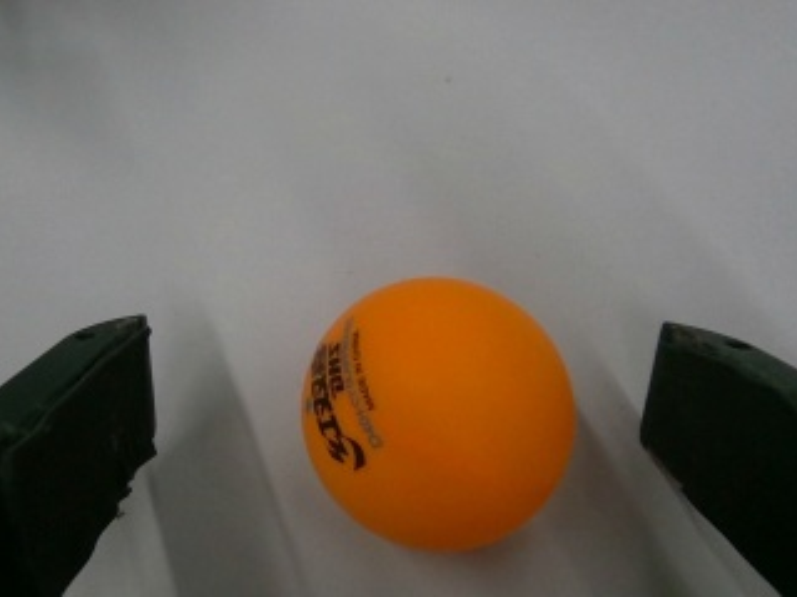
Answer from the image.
gripper aperture needed for the orange ball?
[a] 0.038m
[b] 0.005m
[c] 0.009m
[d] 0.019m
[a] 0.038m
Guess how far the orange ball is from the lens.
[a] 0.066m
[b] 0.034m
[c] 0.017m
[a] 0.066m
